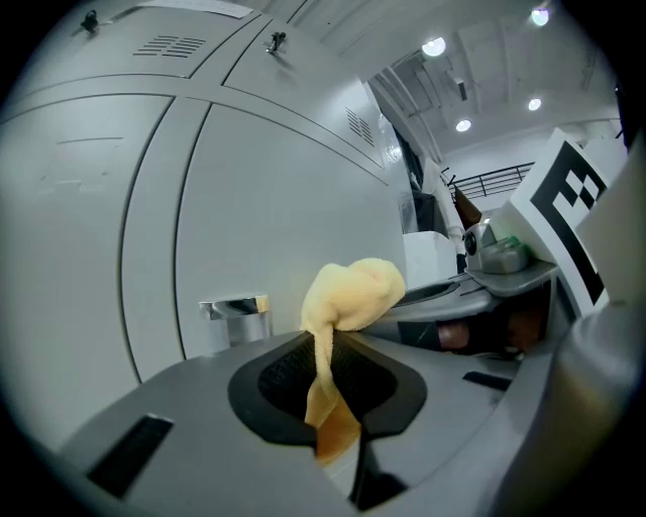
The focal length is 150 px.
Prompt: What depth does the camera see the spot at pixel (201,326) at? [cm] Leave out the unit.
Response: 6.7

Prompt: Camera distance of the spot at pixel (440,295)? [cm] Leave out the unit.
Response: 7.8

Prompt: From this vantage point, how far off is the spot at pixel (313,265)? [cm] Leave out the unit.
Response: 12.2

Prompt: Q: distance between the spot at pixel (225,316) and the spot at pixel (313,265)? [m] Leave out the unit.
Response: 0.072

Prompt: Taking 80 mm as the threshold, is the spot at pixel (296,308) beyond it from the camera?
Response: yes

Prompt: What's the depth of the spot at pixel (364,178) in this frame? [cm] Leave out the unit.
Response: 18.9

